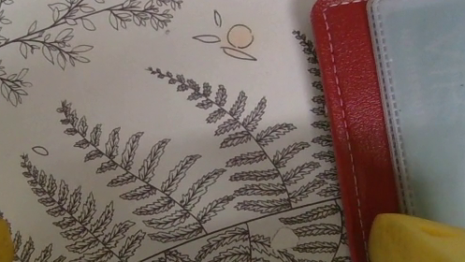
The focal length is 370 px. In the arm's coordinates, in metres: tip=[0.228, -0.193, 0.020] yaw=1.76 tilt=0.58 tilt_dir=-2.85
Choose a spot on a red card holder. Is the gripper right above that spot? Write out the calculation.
Red card holder: pixel (340, 15)
Spot straight below the gripper: (192, 225)
Gap right in the picture ≈ 0.040 m
Gap up in the picture ≈ 0.055 m
Picture right, in the arm's axes = (cos(yaw), sin(yaw)) = (cos(1.76), sin(1.76)) = (-0.188, 0.982)
Picture up, in the arm's axes = (-sin(yaw), cos(yaw)) = (-0.982, -0.188)
Move = gap right * picture right + gap up * picture up = 0.040 * (-0.188, 0.982) + 0.055 * (-0.982, -0.188) = (-0.062, 0.029) m
Goal = tip + move = (0.228, -0.193) + (-0.062, 0.029) = (0.166, -0.164) m
Distance to move = sqrt((-0.062)^2 + 0.029^2) = 0.068 m
Lined up (within 0.02 m)? 0.068 >= 0.02, so no
